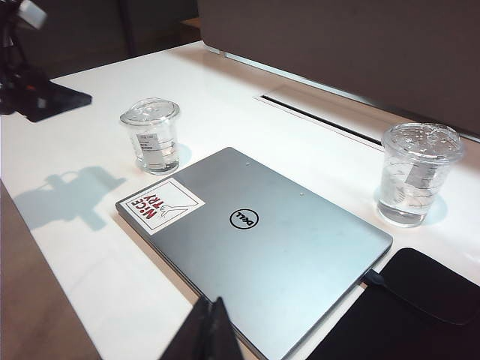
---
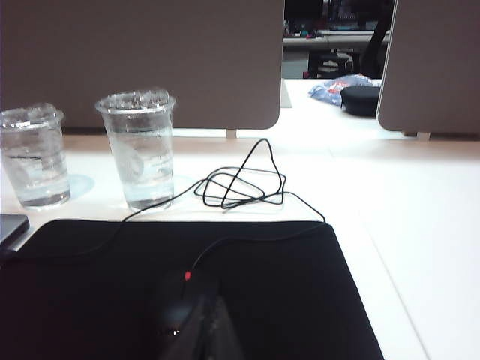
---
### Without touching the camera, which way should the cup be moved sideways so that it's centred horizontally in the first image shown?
left

